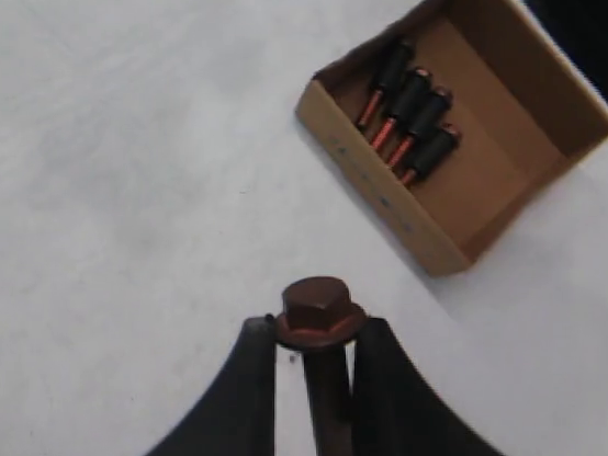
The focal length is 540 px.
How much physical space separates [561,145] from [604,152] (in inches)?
1.53

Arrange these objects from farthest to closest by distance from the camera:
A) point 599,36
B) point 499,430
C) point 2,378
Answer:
1. point 599,36
2. point 499,430
3. point 2,378

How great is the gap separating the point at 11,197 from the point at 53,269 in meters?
0.047

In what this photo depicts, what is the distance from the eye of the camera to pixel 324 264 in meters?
0.338

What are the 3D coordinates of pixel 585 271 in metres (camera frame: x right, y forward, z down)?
(0.195, 0.375, 0.030)

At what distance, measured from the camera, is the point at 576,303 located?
1.217 feet

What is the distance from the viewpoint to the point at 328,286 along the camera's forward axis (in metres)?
0.119

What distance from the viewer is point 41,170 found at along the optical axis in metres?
0.315

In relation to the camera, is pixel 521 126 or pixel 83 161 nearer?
pixel 83 161

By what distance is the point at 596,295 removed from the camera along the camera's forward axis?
0.375m

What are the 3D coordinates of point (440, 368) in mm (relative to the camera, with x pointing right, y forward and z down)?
(87, 348, 89)

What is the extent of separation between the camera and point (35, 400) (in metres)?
0.301

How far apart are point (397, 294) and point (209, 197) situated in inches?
5.27

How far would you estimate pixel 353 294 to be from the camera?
34.1 centimetres

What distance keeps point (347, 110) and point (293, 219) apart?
0.273ft

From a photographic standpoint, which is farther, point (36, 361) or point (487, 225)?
point (487, 225)

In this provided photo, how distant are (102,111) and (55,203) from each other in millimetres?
62

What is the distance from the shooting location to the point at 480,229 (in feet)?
1.191

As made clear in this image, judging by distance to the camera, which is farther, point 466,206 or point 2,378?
point 466,206

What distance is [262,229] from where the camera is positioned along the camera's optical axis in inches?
13.11

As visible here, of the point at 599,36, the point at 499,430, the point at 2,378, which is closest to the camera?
the point at 2,378

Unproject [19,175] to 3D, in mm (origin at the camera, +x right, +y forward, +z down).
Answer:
(-164, 313, -30)

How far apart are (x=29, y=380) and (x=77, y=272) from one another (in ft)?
0.202
